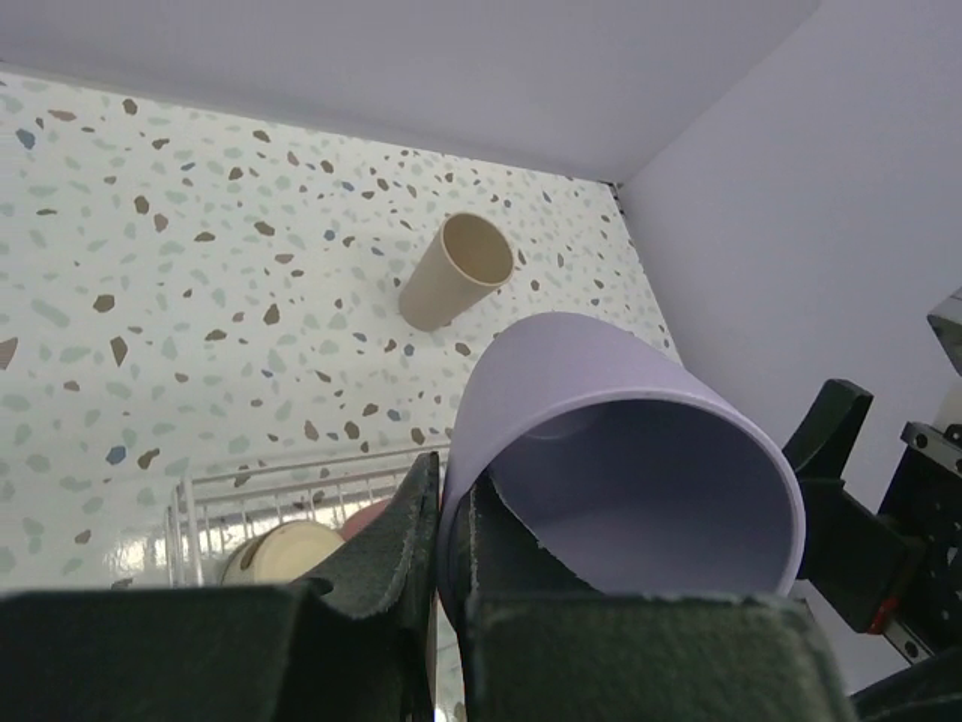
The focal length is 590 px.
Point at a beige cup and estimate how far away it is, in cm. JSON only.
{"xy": [439, 282], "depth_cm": 58.6}
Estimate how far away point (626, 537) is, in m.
0.169
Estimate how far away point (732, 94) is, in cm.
89.5
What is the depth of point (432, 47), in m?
0.669
